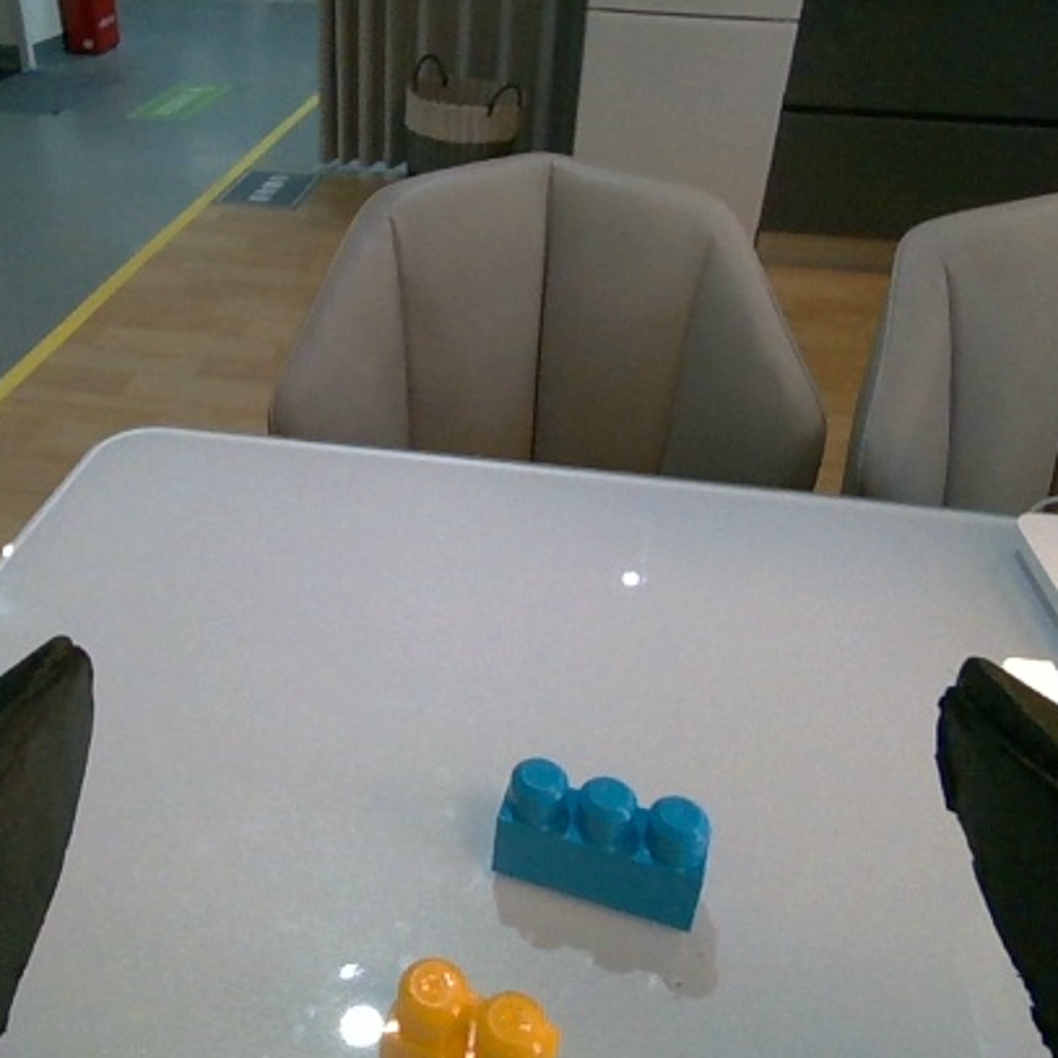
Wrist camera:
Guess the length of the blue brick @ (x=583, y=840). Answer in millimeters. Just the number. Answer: 90
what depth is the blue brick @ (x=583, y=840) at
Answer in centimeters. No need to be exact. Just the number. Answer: 46
